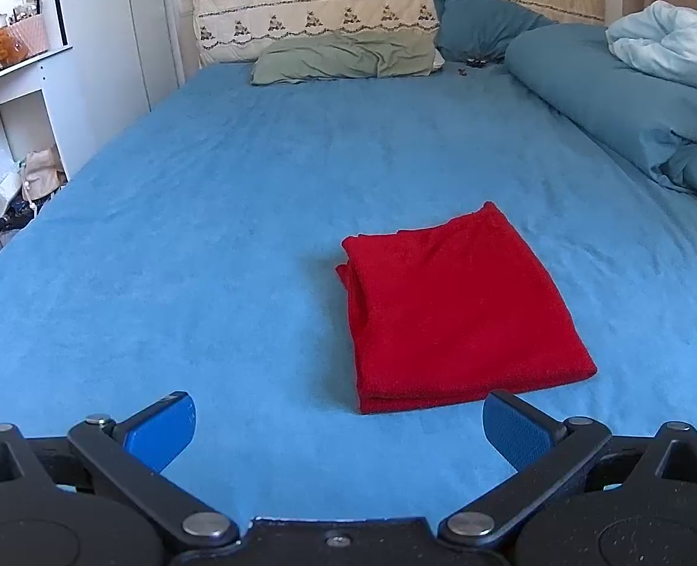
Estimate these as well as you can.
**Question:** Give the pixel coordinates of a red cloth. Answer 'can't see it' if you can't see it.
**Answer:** (455, 310)

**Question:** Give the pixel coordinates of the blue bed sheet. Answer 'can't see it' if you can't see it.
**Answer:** (224, 213)

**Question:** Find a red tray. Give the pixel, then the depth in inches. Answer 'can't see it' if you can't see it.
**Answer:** can't see it

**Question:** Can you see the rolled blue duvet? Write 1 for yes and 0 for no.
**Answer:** 1

